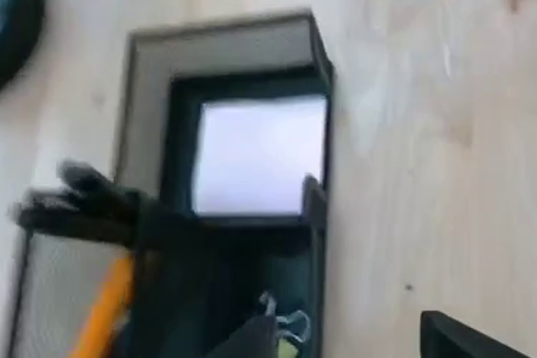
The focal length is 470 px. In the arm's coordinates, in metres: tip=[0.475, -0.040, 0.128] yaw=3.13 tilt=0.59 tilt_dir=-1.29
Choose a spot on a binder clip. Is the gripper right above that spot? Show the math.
Binder clip: at (294, 325)
Going straight down, the gripper lands at: (374, 339)
Error right in the image: about -0.041 m
Error up in the image: about 0.008 m
Image right, in the arm's axes = (cos(yaw), sin(yaw)) = (cos(3.13), sin(3.13)) = (-1.000, 0.012)
Image up, in the arm's axes = (-sin(yaw), cos(yaw)) = (-0.012, -1.000)
Move = error right * image right + error up * image up = -0.041 * (-1.000, 0.012) + 0.008 * (-0.012, -1.000) = (0.041, -0.008) m
Target = tip + move = (0.475, -0.040) + (0.041, -0.008) = (0.516, -0.048) m
Length of the move = sqrt(0.041^2 + (-0.008)^2) = 0.042 m
Lined up (within 0.02 m)? 0.042 >= 0.02, so no
